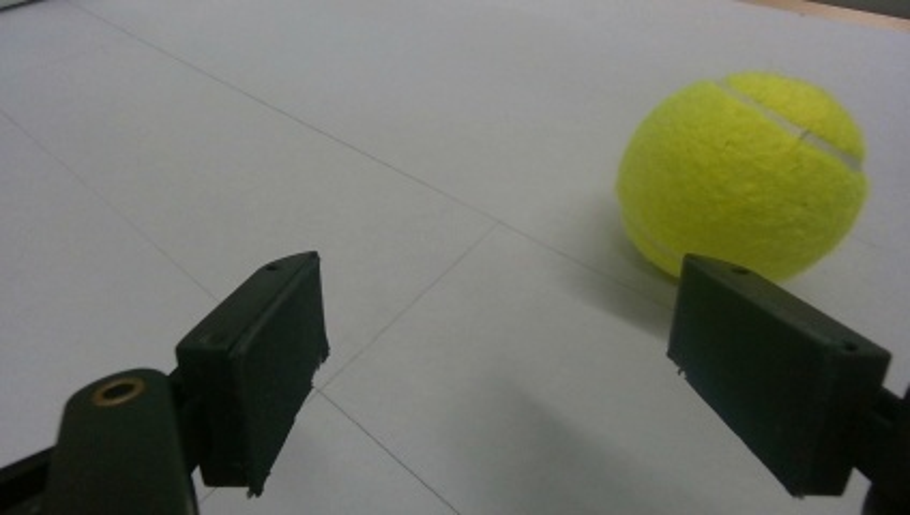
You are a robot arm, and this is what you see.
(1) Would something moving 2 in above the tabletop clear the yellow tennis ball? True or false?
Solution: False.
